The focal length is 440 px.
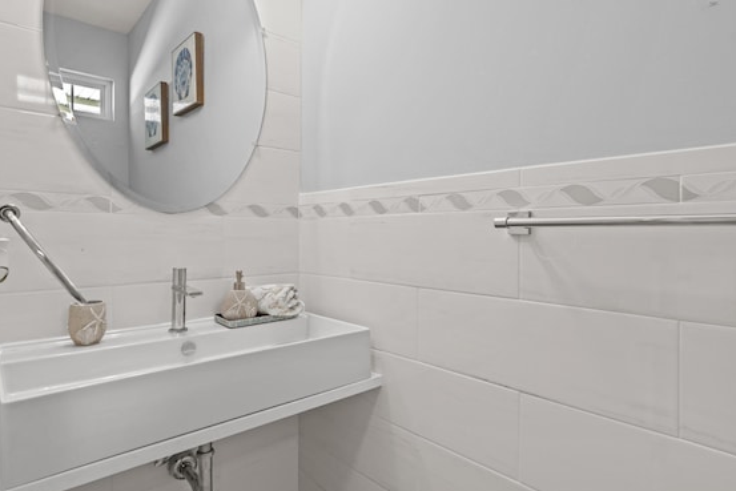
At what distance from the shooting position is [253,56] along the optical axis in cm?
154

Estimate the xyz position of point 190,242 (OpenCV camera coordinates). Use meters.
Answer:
(-0.55, -0.01, 1.40)

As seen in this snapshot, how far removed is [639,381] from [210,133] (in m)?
1.36

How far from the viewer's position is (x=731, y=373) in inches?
26.4

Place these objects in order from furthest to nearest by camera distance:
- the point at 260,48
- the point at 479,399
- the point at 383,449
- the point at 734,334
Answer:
the point at 260,48
the point at 383,449
the point at 479,399
the point at 734,334

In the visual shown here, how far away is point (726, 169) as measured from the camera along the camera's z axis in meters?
0.68

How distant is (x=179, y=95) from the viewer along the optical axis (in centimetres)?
141

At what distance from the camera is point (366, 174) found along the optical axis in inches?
53.7

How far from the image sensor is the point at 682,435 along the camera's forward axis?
721 mm

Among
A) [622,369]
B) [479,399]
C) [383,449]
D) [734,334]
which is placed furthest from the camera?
[383,449]

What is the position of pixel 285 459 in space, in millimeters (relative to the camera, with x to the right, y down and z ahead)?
(-300, 785, 1619)

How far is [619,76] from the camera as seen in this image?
811 mm

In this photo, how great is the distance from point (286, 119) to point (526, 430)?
1.27 metres

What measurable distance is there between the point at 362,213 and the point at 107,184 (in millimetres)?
717

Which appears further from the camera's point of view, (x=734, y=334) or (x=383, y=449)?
(x=383, y=449)

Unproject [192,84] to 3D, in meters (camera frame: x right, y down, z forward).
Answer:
(-0.55, -0.51, 1.43)

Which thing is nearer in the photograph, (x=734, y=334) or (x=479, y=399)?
(x=734, y=334)

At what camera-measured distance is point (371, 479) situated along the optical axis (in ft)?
4.39

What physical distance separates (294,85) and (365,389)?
43.1 inches

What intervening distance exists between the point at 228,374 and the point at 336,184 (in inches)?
28.0

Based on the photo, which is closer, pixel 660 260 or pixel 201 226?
pixel 660 260

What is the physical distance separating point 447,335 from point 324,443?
0.71 metres

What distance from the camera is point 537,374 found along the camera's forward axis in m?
0.92
